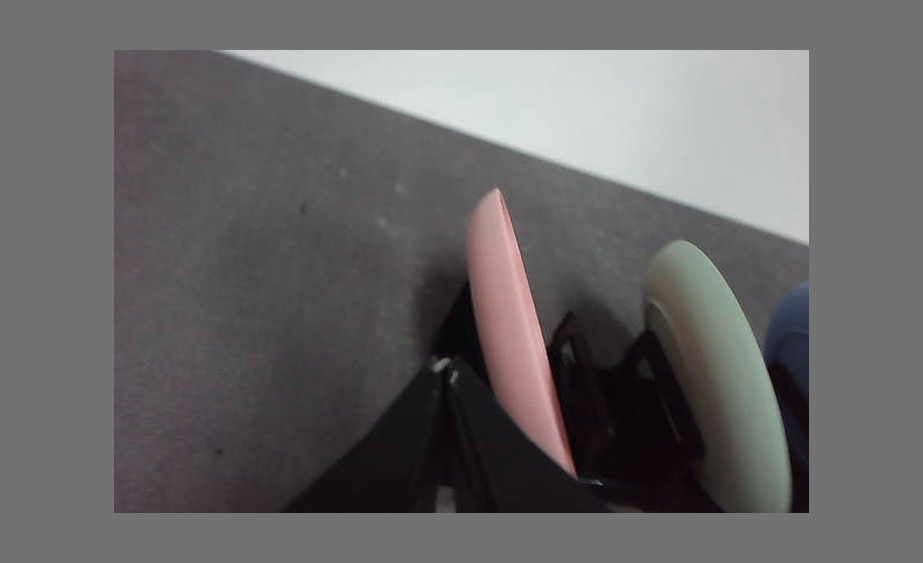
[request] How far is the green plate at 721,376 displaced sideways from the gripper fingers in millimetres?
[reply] 156 millimeters right.
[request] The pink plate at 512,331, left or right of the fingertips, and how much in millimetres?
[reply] 31 millimeters right.
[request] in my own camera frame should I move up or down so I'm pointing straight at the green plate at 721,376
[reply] Down.
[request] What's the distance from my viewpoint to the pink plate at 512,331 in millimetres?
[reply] Approx. 254 millimeters.
